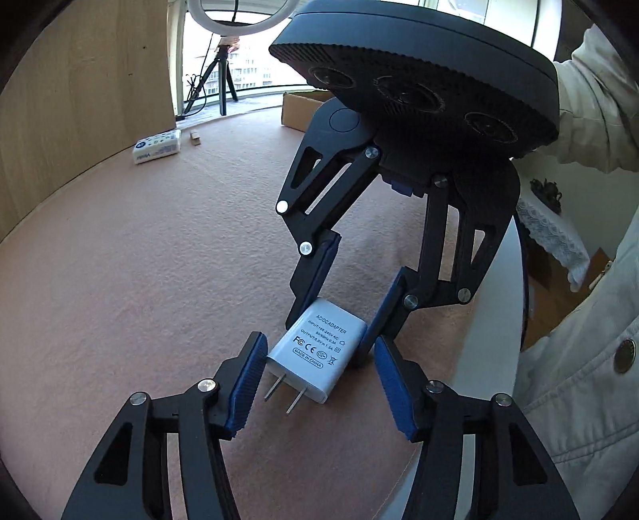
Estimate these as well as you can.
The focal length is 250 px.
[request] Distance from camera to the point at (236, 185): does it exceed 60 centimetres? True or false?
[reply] false
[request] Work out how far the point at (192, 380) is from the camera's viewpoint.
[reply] 0.107 metres
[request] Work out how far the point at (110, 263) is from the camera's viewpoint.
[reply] 0.144 metres
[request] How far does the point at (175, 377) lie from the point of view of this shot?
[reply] 0.106 metres
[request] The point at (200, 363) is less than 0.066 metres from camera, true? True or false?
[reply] false
